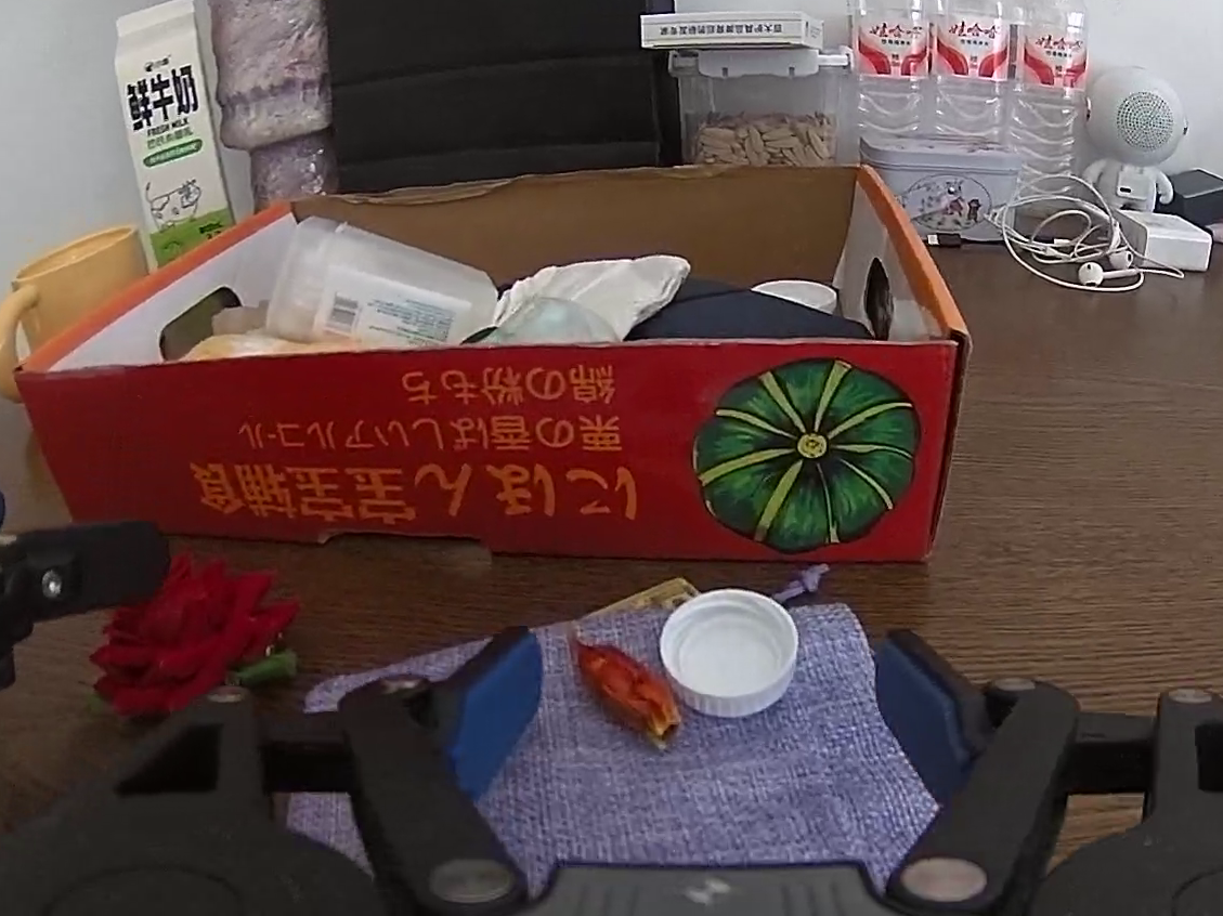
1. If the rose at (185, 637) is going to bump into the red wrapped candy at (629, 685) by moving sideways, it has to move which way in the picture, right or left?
Right
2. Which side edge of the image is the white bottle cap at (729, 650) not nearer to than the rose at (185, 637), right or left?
Left
